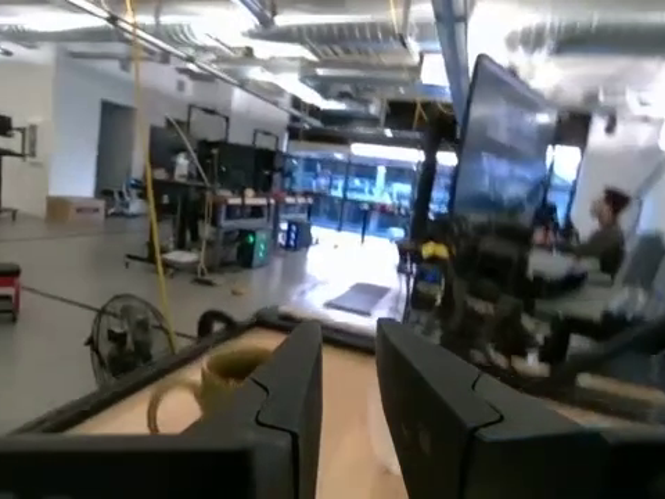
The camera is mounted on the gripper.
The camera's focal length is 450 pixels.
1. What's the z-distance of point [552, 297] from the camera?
122.1cm
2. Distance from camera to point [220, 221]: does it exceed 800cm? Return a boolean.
False
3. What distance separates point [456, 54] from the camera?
380.9cm
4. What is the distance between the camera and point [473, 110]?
123.0cm
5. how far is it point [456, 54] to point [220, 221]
271.7cm
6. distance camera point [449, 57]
386.9cm
